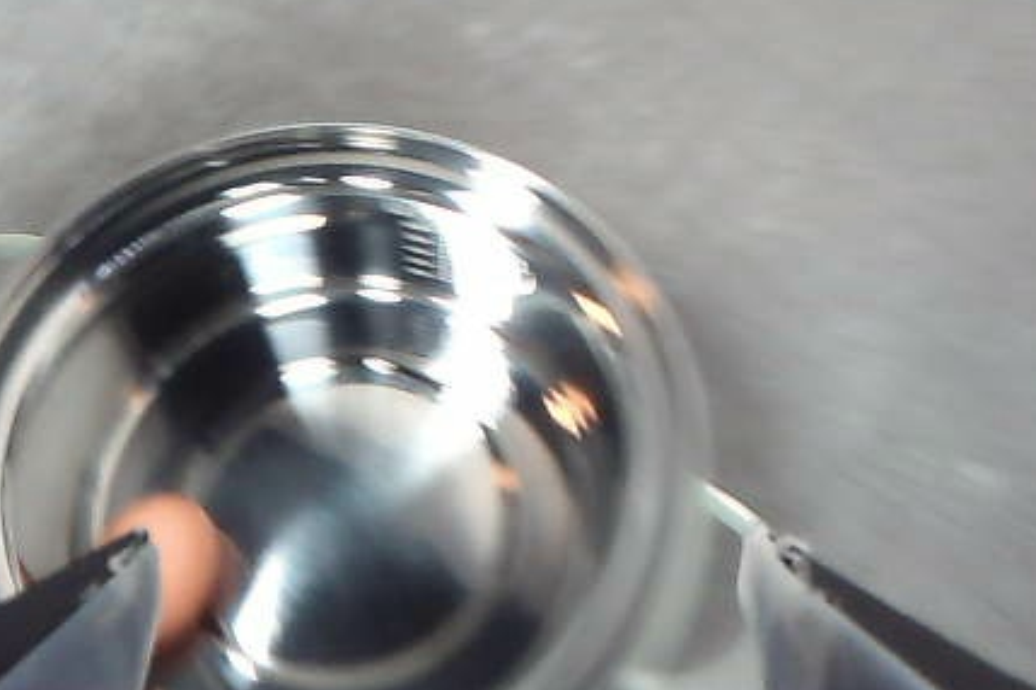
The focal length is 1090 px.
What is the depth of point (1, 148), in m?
0.529
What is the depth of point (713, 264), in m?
0.514
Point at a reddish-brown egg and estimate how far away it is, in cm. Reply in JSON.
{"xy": [182, 572], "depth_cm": 38.2}
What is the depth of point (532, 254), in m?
0.358
